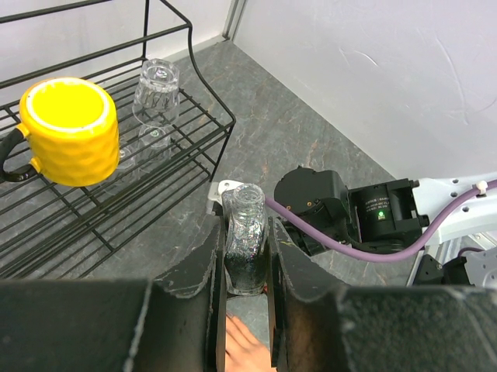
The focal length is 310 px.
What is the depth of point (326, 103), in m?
0.819
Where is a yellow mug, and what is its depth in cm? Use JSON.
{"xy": [67, 125], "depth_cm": 28.1}
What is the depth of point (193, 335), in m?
0.056
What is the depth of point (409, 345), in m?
0.030
